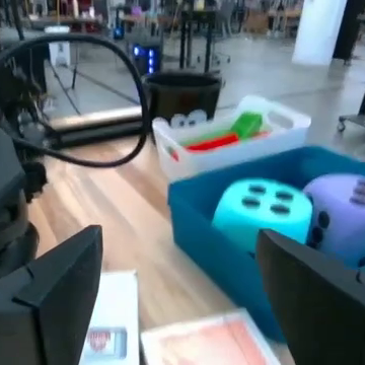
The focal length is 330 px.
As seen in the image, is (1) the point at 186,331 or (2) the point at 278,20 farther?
(2) the point at 278,20

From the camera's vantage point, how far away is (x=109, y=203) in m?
0.44

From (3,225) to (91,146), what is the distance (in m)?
0.44

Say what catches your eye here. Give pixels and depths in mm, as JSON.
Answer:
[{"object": "cyan die", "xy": [261, 212], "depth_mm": 294}, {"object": "blue tray", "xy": [208, 240], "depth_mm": 309}, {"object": "lavender die", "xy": [360, 211], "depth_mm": 309}]

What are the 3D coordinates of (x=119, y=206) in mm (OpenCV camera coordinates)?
(-84, 32, 436)

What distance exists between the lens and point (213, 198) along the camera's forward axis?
1.333 ft

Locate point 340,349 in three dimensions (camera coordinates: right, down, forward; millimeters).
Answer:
(32, 34, 70)

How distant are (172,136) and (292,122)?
0.18 m

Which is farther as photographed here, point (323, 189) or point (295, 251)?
point (323, 189)

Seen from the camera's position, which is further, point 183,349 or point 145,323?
point 145,323

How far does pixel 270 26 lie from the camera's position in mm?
6428

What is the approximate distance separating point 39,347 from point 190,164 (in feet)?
1.16

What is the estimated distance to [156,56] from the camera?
5.21 metres

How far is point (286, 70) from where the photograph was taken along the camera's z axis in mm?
5651

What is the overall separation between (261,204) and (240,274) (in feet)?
0.22

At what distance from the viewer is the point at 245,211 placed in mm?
295

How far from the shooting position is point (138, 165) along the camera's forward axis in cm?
54.8

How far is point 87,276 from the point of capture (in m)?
0.09
